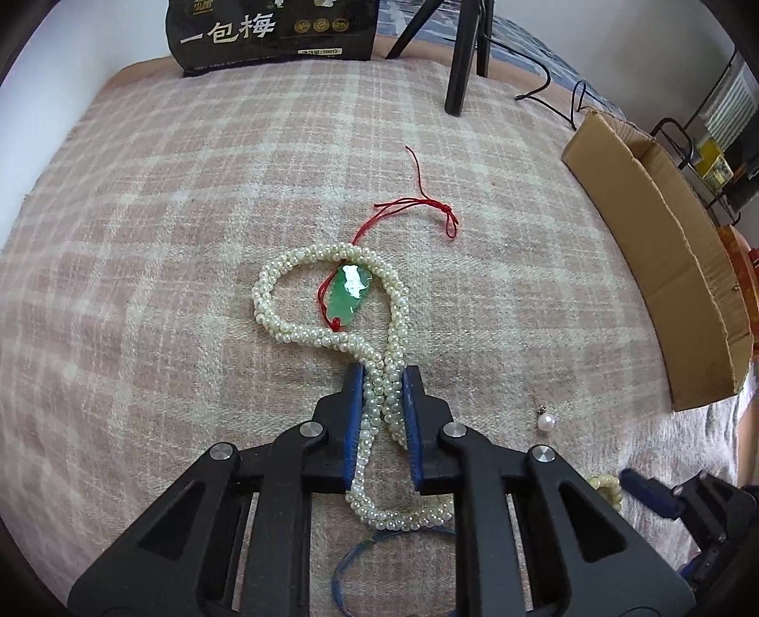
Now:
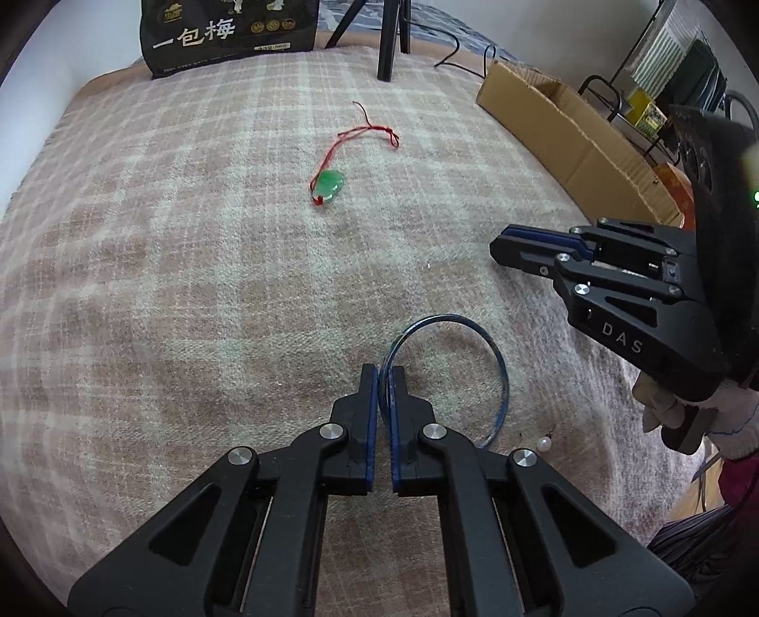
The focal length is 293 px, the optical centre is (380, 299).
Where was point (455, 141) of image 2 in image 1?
[532, 227]
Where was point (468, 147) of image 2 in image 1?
[547, 238]
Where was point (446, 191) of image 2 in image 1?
[505, 323]
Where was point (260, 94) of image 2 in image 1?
[287, 120]
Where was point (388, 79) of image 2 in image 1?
[457, 111]
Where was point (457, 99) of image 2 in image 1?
[540, 153]
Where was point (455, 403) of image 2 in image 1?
[432, 586]
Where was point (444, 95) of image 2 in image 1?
[525, 147]
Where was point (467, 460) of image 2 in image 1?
on the gripper
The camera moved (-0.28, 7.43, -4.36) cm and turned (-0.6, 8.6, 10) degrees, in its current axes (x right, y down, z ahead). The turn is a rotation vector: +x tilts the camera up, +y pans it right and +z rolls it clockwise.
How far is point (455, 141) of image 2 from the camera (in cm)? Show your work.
In image 1: (532, 227)
Lens distortion: too large to triangulate
Estimated depth ≈ 22.0 cm
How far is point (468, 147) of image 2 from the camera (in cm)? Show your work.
In image 1: (547, 238)
Lens distortion: too large to triangulate
Estimated depth ≈ 22.0 cm
